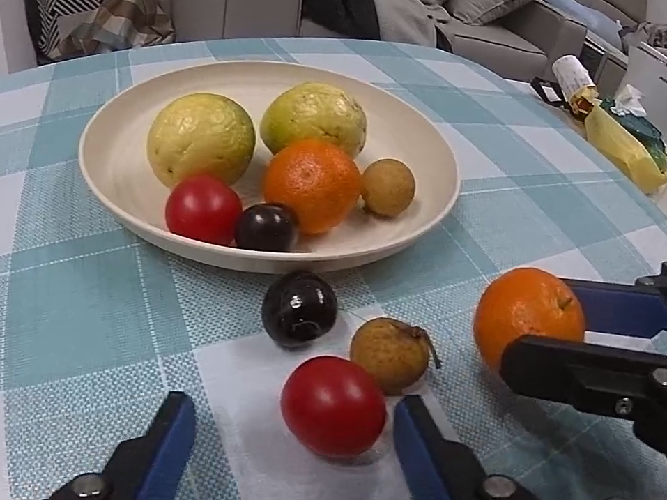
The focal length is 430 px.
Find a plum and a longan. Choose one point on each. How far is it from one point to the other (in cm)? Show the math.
Plum: at (299, 310), depth ≈ 14.2 cm
Longan: at (389, 353), depth ≈ 13.3 cm
Offset across the image ≈ 3.2 cm
Depth offset = 14.2 - 13.3 = 0.9 cm
Straight-line distance = √(offset across the image² + depth offset²) = √(3.2² + 0.9²) = 3.3 cm
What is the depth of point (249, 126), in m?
0.181
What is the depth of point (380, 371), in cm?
13.3
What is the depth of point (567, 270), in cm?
20.7
